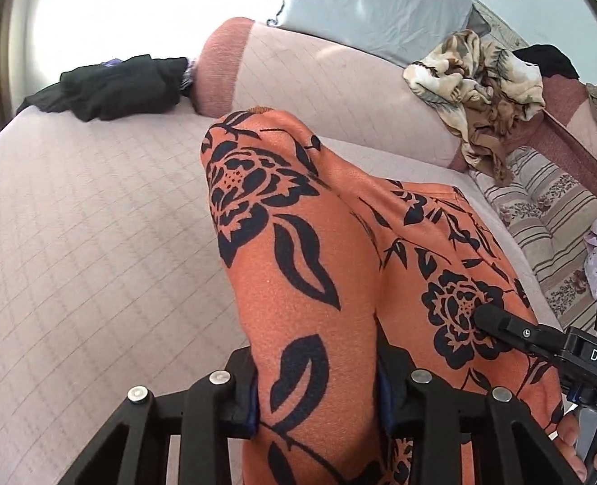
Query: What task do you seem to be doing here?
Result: I seem to be picking up or folding a piece of clothing.
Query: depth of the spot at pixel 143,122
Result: about 43.7 cm
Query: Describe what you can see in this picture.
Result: Black grippers are at an orange cloth with dark floral prints, in front of a pale quilted surface with cushions and other crumpled fabrics around it.
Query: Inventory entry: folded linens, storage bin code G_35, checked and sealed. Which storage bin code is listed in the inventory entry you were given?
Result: The storage bin code listed is G_35.
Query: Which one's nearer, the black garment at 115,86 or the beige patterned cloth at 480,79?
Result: the black garment
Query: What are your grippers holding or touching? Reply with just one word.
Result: Fabric
